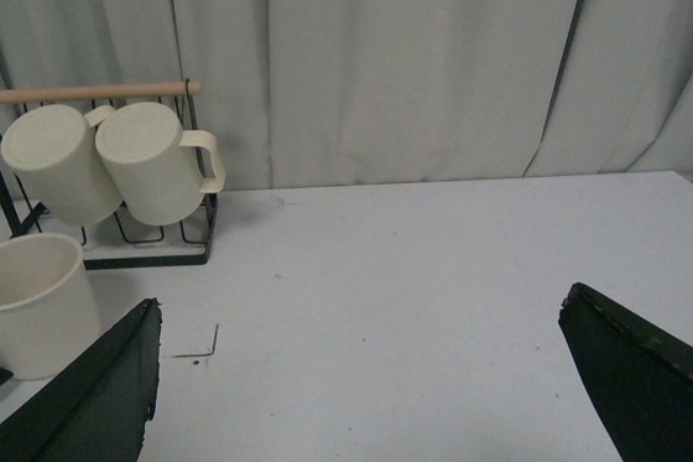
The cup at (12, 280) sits 405 mm from the gripper's fingertips.
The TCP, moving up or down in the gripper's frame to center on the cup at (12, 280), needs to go 203 mm down.
